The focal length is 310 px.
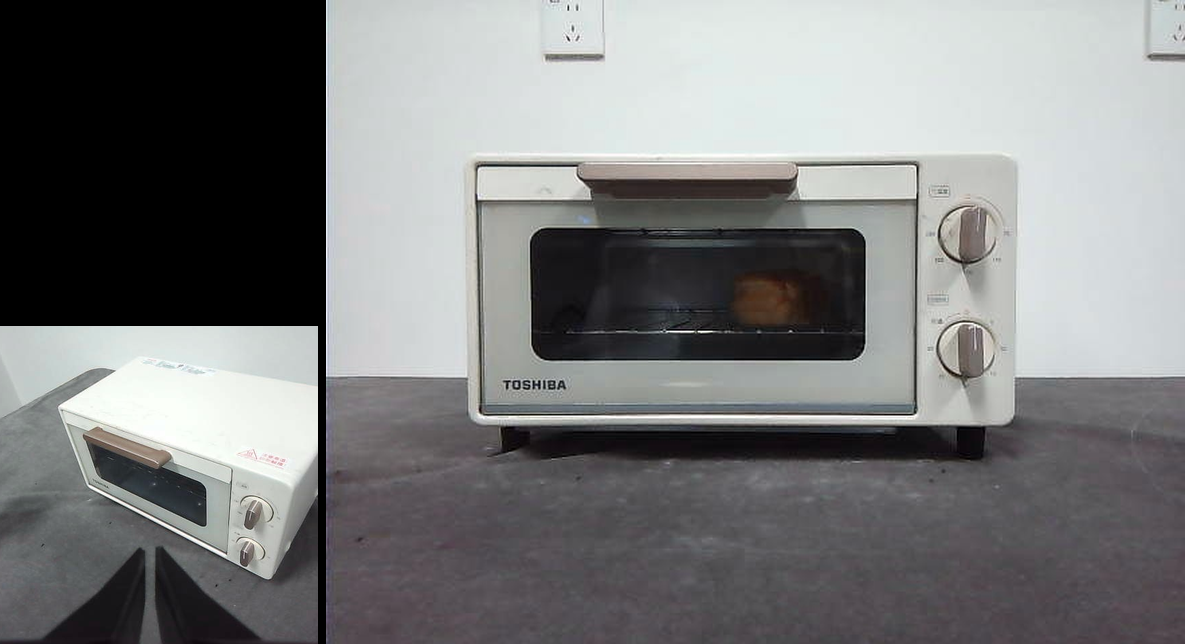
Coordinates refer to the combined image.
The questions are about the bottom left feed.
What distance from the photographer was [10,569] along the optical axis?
50.3 cm

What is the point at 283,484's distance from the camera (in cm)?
30.4

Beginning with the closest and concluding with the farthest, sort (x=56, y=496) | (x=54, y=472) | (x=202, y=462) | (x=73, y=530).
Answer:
1. (x=202, y=462)
2. (x=73, y=530)
3. (x=56, y=496)
4. (x=54, y=472)

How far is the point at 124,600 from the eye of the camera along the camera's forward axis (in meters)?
0.08

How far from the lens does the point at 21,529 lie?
1.851ft

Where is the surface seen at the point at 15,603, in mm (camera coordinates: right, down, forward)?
(-216, 178, 457)

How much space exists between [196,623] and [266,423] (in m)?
0.34

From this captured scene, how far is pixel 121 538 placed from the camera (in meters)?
0.53

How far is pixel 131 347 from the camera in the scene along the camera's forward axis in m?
0.91

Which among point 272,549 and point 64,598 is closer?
point 272,549

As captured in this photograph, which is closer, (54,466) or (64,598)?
(64,598)

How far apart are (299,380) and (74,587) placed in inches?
25.27

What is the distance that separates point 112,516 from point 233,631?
1.669 feet

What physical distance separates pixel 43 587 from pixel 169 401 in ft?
1.12

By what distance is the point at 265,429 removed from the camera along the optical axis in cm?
36.5

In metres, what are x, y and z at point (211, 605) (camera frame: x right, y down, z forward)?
(0.014, 0.031, 0.080)

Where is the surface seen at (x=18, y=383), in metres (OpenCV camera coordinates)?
(-0.638, -0.459, 1.378)

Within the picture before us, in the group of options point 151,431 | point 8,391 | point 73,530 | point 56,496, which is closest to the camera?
point 151,431

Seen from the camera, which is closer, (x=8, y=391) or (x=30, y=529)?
(x=30, y=529)

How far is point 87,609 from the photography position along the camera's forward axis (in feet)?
0.26

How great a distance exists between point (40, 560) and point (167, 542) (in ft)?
0.70

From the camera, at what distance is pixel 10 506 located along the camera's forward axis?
0.61 metres

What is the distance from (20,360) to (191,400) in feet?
3.64
